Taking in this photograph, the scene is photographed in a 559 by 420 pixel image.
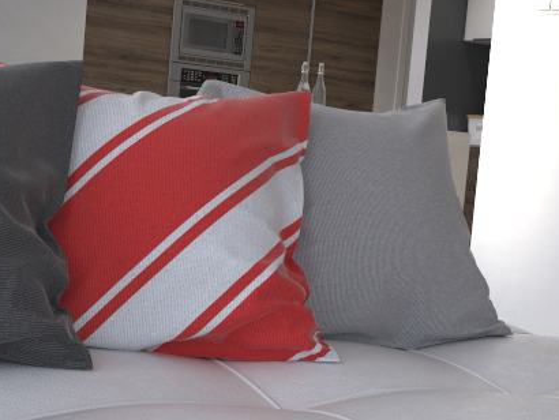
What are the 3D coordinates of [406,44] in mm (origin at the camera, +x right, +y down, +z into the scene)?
(945, -1224, 8953)

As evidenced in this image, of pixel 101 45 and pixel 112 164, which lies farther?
pixel 101 45

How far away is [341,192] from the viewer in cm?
196

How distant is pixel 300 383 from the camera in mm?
1665

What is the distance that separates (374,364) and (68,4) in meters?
6.19

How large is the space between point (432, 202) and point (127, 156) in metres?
0.56

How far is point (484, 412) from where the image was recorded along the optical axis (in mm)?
1496

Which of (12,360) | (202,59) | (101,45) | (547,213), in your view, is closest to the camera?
(12,360)

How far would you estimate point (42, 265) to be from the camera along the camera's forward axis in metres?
1.58

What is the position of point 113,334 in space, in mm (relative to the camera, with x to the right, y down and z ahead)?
(-227, 172, 1675)

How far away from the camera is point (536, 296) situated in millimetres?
3908

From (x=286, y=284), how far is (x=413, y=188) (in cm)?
38

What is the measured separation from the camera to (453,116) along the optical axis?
7.54 m

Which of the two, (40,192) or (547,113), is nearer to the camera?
(40,192)

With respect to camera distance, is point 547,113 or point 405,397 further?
point 547,113

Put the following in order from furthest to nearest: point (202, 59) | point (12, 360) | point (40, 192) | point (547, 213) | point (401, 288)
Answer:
point (202, 59)
point (547, 213)
point (401, 288)
point (40, 192)
point (12, 360)

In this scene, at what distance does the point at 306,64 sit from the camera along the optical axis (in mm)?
5806

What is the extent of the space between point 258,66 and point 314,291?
21.5 ft

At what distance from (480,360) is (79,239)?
681mm

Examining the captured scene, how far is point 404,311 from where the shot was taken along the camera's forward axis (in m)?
2.00

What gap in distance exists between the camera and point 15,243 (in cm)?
157

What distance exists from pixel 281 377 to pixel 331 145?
1.56ft

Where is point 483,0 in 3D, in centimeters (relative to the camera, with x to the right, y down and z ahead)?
(125, -128, 738)
